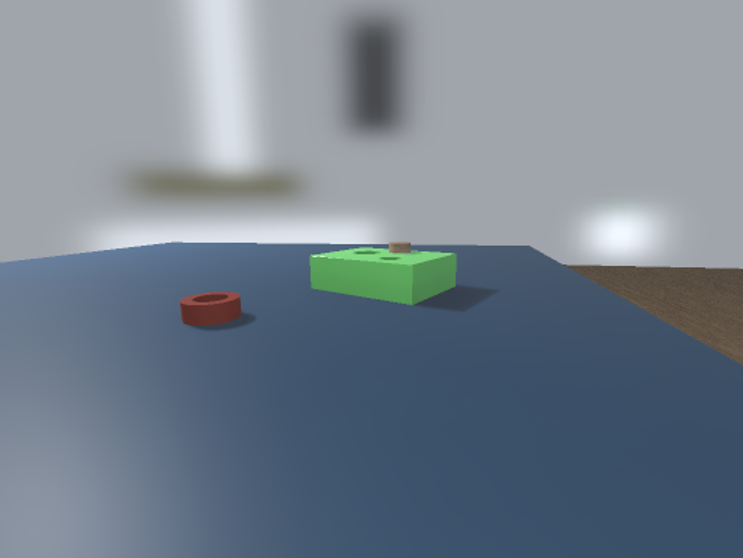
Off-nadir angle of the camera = 79 degrees
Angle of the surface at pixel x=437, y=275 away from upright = 0 degrees
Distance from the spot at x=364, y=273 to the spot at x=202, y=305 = 173 millimetres
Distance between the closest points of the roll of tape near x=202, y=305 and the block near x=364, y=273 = 118 millimetres
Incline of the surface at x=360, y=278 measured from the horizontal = 90 degrees
